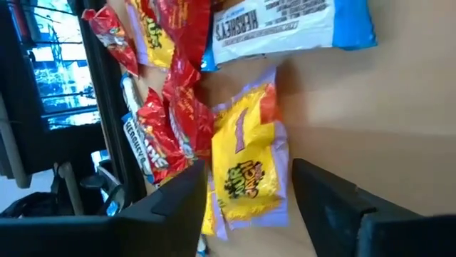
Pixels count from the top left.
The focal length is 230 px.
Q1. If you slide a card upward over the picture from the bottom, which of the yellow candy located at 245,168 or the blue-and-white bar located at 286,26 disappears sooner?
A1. the yellow candy

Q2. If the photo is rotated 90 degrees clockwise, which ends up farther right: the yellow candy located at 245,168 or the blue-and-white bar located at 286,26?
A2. the blue-and-white bar

